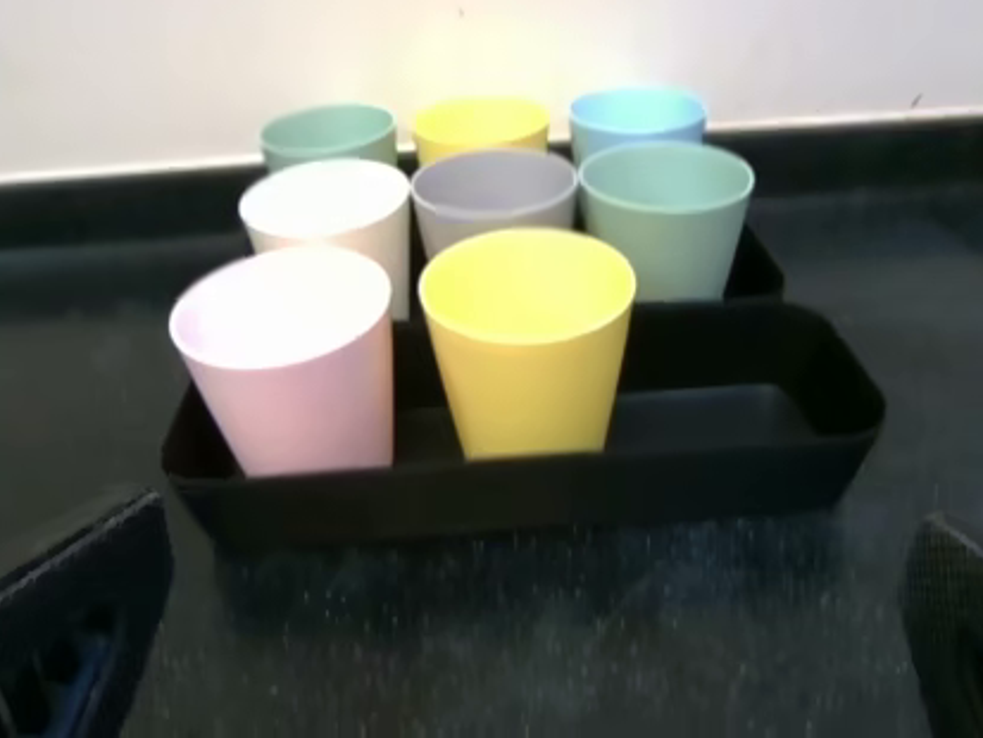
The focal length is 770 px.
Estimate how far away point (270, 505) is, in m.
0.27
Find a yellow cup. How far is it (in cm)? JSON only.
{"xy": [529, 341], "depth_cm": 24.9}
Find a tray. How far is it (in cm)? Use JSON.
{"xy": [536, 491], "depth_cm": 27.8}
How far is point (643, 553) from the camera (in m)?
0.28
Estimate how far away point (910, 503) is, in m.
0.29
